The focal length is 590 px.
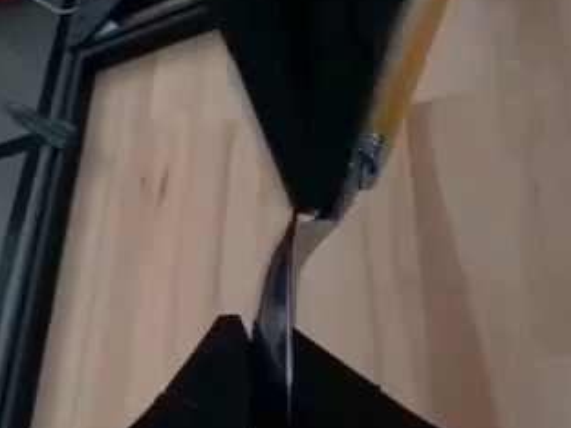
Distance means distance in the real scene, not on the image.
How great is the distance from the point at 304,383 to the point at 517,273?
23.9 centimetres

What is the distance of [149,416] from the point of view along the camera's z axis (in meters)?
0.066

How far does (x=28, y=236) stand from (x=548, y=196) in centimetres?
33.5

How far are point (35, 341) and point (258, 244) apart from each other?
0.557 ft

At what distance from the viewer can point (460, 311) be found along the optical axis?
0.295 meters

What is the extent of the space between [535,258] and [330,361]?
23.5 cm

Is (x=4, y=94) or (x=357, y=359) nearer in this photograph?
(x=357, y=359)

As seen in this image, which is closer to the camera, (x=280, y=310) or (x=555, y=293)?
(x=280, y=310)

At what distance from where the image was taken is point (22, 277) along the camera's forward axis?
0.401 metres

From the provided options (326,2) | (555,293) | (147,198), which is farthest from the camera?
(147,198)

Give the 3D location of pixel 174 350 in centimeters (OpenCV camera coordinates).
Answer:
(-6.7, 8.1, 34.5)

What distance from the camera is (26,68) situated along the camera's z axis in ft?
7.471

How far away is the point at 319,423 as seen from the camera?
69 mm

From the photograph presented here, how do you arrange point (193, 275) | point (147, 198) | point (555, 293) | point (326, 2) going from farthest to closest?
point (147, 198), point (193, 275), point (555, 293), point (326, 2)

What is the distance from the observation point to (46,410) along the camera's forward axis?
36.0 centimetres

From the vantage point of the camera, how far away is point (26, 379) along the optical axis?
36.8cm

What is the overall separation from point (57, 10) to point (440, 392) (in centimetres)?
250.7

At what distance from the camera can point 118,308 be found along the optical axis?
0.375m

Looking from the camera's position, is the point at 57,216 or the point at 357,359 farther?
the point at 57,216

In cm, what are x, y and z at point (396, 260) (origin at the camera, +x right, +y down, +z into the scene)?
(5.6, 2.5, 32.0)

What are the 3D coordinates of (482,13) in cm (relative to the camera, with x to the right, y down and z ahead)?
(11.3, -11.7, 37.2)

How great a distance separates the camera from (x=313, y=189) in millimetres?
113

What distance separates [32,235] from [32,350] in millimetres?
88
